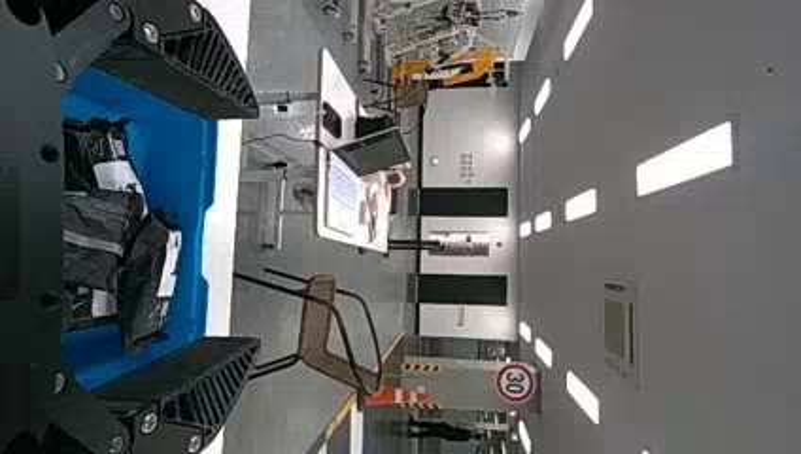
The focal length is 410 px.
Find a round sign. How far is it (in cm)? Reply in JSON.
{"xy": [516, 383], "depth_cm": 465.5}
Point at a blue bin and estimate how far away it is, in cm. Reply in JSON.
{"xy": [170, 137], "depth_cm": 46.2}
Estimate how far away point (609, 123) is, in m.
4.465
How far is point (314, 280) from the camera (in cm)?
193.4
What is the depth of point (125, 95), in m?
0.419
